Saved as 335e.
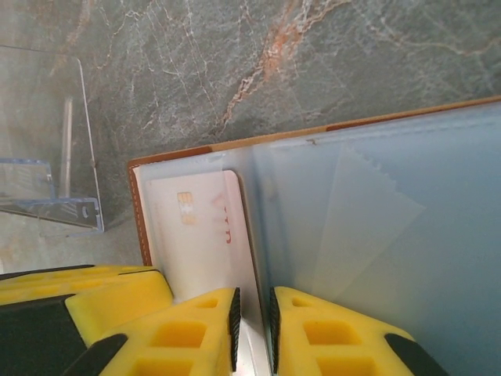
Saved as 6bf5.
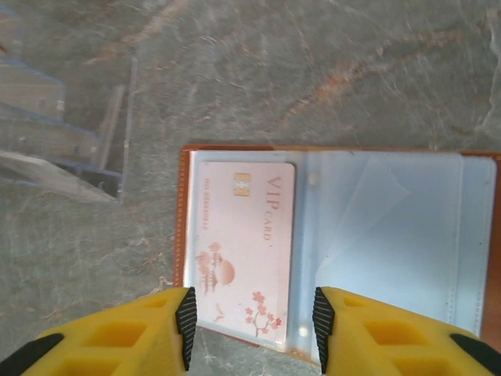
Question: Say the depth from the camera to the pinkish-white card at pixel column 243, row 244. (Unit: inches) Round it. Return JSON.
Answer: {"answer_in": 6}

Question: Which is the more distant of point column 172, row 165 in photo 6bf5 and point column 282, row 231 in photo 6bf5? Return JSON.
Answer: {"answer": "point column 172, row 165 in photo 6bf5"}

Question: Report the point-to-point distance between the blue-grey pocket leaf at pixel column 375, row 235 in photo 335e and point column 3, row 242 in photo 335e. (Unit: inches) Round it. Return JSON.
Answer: {"answer_in": 20}

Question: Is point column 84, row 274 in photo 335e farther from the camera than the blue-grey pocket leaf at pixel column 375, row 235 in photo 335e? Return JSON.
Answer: {"answer": true}

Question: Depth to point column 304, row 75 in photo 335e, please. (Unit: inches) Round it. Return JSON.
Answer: {"answer_in": 3}

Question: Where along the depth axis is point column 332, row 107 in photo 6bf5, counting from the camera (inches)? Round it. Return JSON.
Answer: {"answer_in": 6}

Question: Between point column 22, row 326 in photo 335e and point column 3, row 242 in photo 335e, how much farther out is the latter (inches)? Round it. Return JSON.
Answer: {"answer_in": 13}

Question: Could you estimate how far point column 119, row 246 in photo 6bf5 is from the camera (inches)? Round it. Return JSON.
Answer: {"answer_in": 8}

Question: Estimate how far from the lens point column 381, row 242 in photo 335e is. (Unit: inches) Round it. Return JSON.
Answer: {"answer_in": 3}

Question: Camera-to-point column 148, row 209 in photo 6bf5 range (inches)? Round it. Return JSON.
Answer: {"answer_in": 8}

